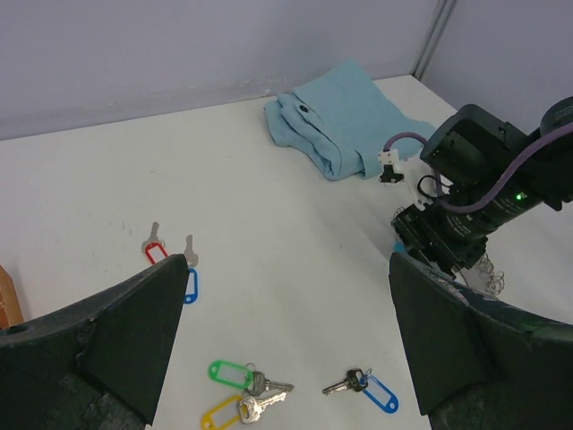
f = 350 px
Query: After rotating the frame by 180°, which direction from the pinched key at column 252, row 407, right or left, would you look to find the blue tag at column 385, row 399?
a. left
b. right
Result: a.
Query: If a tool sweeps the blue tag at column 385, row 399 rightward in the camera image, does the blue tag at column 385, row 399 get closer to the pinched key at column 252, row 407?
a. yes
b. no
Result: b.
